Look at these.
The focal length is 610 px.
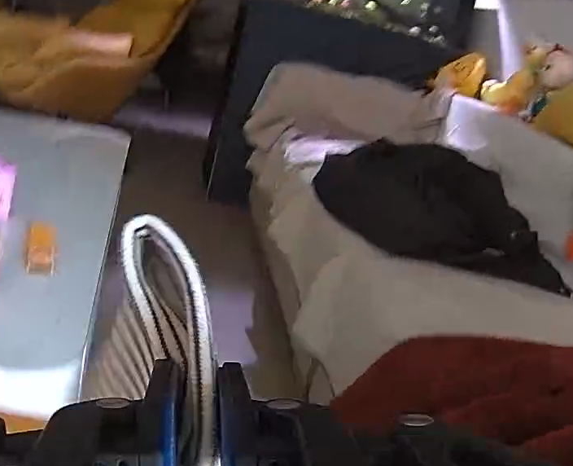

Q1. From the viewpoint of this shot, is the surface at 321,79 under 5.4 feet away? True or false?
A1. False.

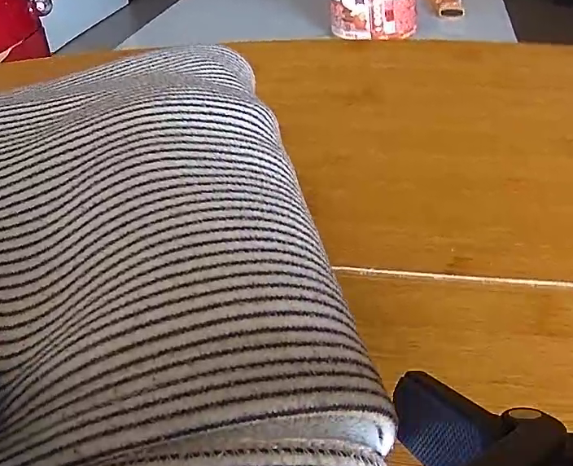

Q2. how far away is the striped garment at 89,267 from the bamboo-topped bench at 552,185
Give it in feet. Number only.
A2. 0.7

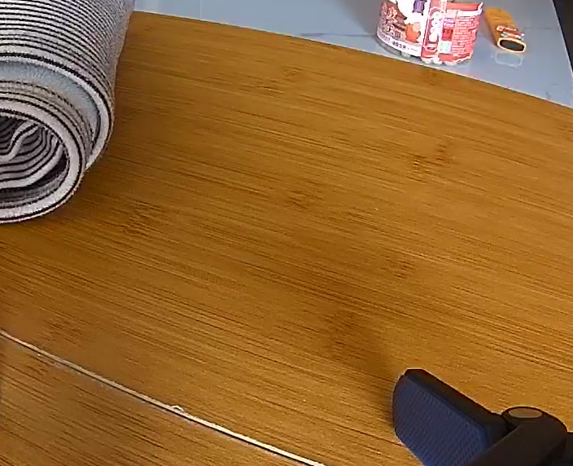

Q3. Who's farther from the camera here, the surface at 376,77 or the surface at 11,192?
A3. surface at 376,77

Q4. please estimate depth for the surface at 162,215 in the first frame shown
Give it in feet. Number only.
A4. 7.4

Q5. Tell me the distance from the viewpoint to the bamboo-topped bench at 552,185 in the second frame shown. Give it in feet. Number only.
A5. 0.9

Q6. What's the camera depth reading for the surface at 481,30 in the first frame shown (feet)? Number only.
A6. 8.1

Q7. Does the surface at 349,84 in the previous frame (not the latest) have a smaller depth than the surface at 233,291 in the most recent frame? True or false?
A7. False.

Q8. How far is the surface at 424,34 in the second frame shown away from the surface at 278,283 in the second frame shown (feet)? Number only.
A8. 2.4

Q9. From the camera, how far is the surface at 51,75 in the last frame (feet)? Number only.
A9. 0.6

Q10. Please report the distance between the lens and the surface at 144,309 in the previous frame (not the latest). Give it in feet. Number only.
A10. 0.4

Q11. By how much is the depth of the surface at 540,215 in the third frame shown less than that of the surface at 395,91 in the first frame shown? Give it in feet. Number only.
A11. 6.9

